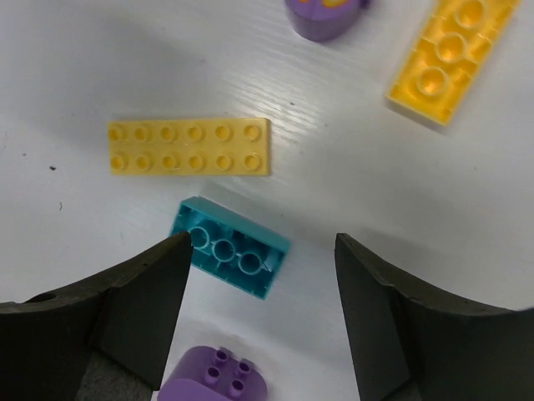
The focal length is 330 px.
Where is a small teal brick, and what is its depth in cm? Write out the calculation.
Pixel: (236, 250)
Opposite edges: (175, 219), (277, 270)
Size in the image = sqrt((277 - 175)**2 + (270 - 219)**2) = 114 px
True size ~ 6.4 cm
Distance = focal length * true size / size in the image = 330 * 6.4 / 114 = 18.5 cm
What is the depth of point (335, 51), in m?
0.174
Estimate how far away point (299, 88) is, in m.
0.180
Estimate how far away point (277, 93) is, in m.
0.182
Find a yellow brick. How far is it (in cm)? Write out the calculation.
Pixel: (225, 146)
Opposite edges: (108, 146), (269, 146)
Size in the image = 269 - 108 = 161 px
True size ~ 9.5 cm
Distance = focal length * true size / size in the image = 330 * 9.5 / 161 = 19.5 cm
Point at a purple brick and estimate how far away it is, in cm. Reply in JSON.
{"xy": [206, 375], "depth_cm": 18.7}
